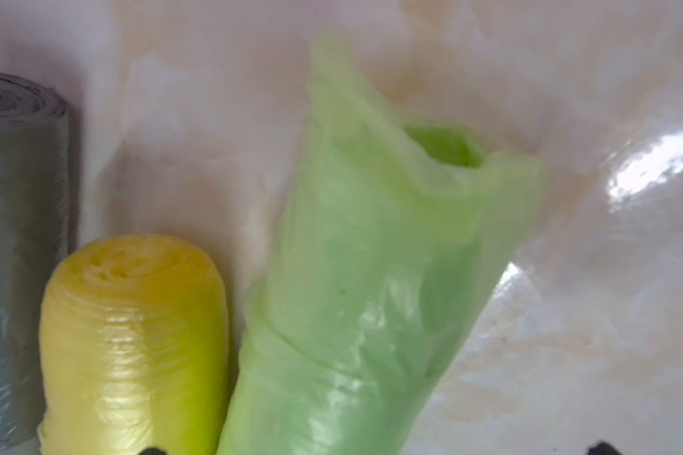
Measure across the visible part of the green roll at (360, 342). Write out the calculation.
Real span ~ 4.7 cm
Edges: (246, 313), (447, 365)
Span in the image = sqrt((447 - 246)**2 + (365 - 313)**2) = 208 px
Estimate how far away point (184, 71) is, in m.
0.129
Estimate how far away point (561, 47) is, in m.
0.106
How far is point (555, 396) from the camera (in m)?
0.140
